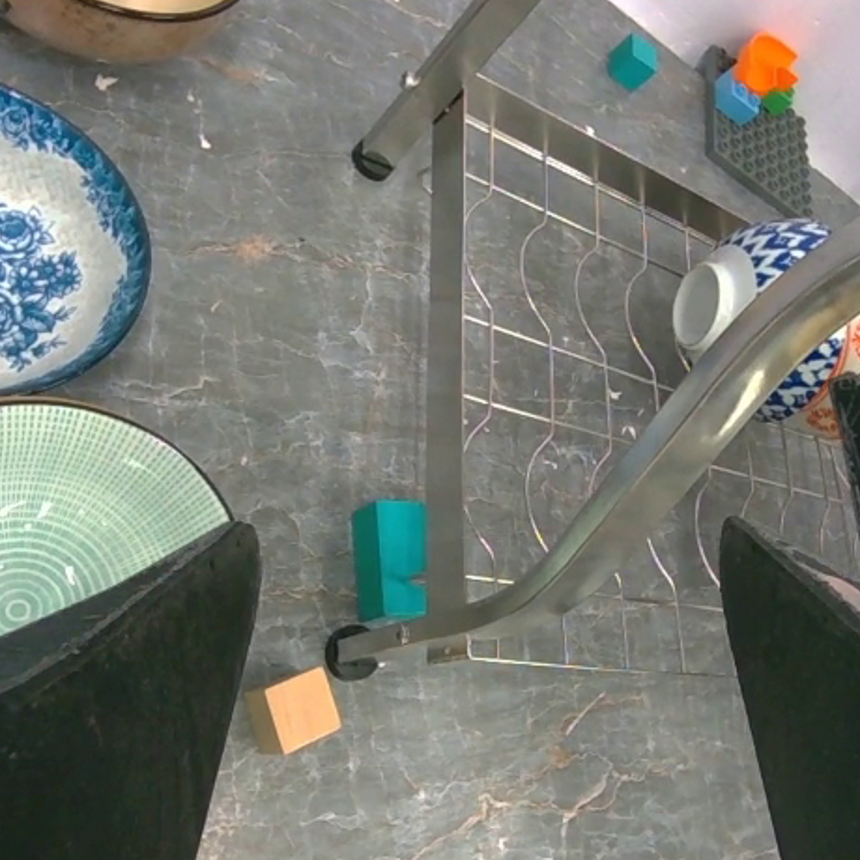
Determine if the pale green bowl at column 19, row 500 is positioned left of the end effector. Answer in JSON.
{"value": true}
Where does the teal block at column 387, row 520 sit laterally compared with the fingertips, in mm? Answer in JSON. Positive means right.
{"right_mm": -44}
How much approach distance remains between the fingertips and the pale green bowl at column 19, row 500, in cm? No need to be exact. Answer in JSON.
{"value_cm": 7}
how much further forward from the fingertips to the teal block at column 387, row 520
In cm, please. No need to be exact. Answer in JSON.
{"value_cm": 12}
